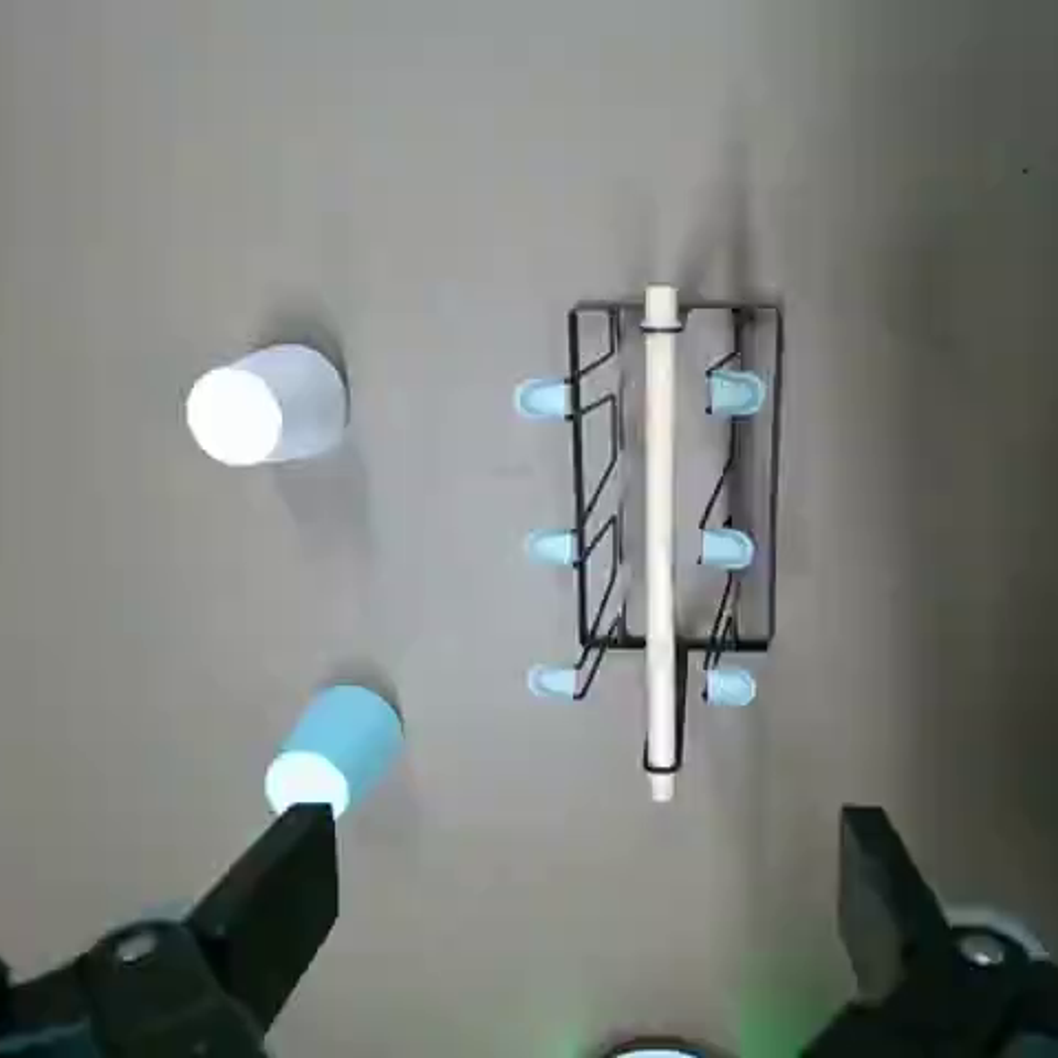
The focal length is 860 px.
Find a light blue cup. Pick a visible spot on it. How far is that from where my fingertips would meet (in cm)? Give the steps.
Where the fingertips would meet: pixel (593, 818), depth ≈ 15.6 cm
Light blue cup: pixel (342, 743), depth ≈ 56.7 cm
Ahead = object depth - fingertip depth = 56.7 - 15.6 = 41.1 cm
Right of the fingertips ≈ -18.9 cm
Down from the fingertips ≈ 8.4 cm
Total distance = sqrt(ahead^2 + right^2 + down^2) = sqrt(41.1^2 + (-18.9)^2 + 8.4^2) = 46.0 cm
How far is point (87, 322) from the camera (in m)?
0.563
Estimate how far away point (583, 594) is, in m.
0.583
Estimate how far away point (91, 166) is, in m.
0.535
